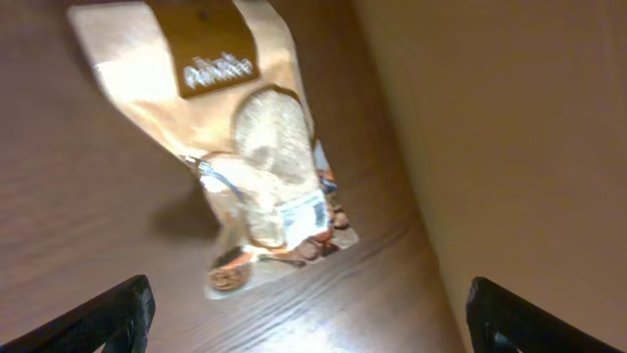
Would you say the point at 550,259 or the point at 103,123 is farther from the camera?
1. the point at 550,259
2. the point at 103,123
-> 1
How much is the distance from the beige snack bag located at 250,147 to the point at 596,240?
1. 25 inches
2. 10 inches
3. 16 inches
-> 2
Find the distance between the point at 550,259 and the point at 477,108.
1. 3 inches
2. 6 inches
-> 2
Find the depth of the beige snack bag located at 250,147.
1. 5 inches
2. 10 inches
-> 2
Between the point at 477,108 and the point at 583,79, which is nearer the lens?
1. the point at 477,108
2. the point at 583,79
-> 2
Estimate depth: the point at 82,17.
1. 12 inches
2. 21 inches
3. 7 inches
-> 3
